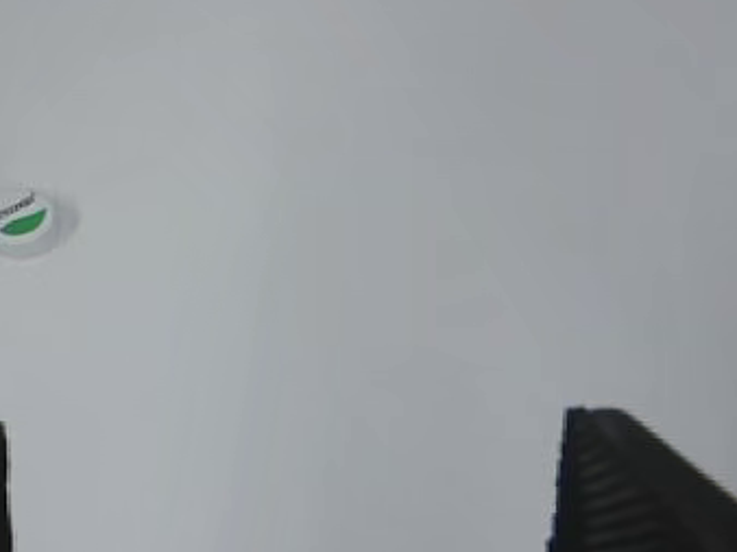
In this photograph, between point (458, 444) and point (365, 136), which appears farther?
point (365, 136)

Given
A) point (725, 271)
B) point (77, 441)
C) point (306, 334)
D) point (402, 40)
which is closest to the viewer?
point (77, 441)

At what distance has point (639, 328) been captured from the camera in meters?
0.471

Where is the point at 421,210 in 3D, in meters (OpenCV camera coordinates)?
(0.024, -0.030, 0.488)

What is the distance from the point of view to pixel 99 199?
0.466 meters

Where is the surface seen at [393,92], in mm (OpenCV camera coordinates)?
(12, -90, 525)

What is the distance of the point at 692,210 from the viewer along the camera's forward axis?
512 millimetres

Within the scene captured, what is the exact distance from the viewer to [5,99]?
48.8cm

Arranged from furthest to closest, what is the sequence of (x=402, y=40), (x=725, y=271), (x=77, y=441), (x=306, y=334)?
(x=402, y=40)
(x=725, y=271)
(x=306, y=334)
(x=77, y=441)

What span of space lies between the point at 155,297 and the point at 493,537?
0.546 ft

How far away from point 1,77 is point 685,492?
1.503 feet

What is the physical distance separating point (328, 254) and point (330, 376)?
0.060 metres

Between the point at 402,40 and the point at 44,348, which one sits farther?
the point at 402,40

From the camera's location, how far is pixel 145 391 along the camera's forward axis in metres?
0.419

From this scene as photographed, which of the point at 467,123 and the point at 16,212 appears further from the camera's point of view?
the point at 467,123

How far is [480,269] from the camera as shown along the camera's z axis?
1.562 ft

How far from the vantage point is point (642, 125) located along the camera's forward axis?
1.760 ft

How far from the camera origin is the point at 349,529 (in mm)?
402

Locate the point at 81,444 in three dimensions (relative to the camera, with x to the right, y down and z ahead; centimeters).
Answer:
(-11.0, 6.4, 40.4)

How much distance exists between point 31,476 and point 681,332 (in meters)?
0.277

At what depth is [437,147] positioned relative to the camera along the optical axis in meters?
0.510

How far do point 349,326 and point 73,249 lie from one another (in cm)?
12.2

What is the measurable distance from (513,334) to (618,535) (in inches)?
14.06
